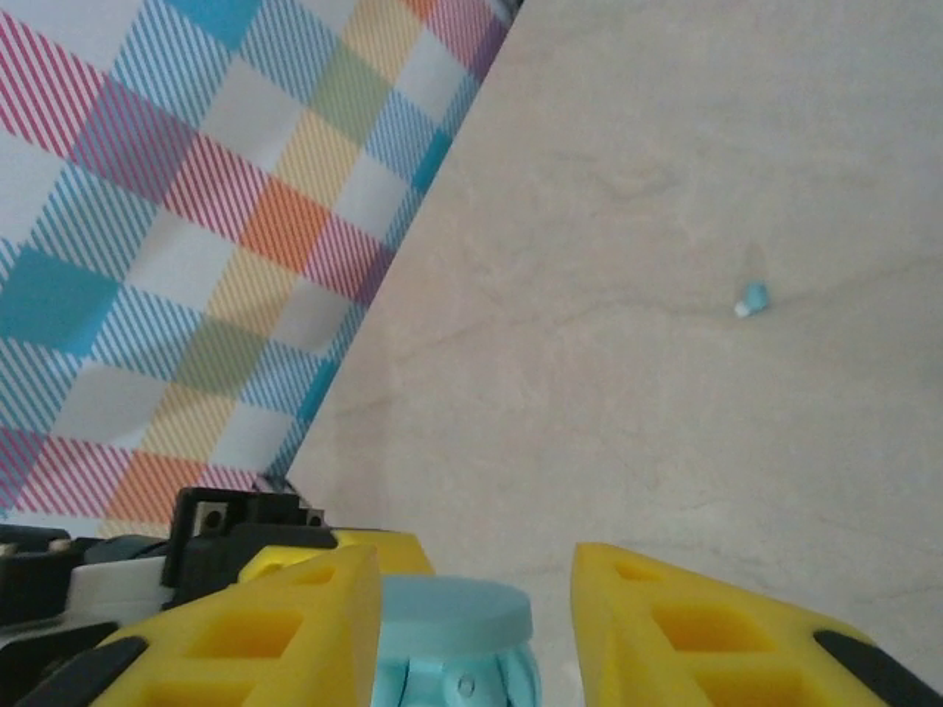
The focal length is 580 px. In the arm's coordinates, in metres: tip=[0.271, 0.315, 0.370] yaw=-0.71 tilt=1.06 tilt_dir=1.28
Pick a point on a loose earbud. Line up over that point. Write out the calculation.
Loose earbud: at (752, 299)
Spot straight below the gripper: (820, 618)
Offset right in the image ≈ 0.011 m (measured parallel to the ground, though from here the point appears left of the landing spot)
Offset up in the image ≈ 0.211 m
Image right, in the arm's axes = (cos(yaw), sin(yaw)) = (cos(-0.71), sin(-0.71)) = (0.758, -0.652)
Image up, in the arm's axes = (-sin(yaw), cos(yaw)) = (0.652, 0.758)
Move = offset right * image right + offset up * image up = 0.011 * (0.758, -0.652) + 0.211 * (0.652, 0.758) = (0.146, 0.153) m
Target = tip + move = (0.271, 0.315) + (0.146, 0.153) = (0.417, 0.468) m
Distance to move = sqrt(0.146^2 + 0.153^2) = 0.211 m
Already lined up (within 0.02 m)? 0.211 >= 0.02, so no
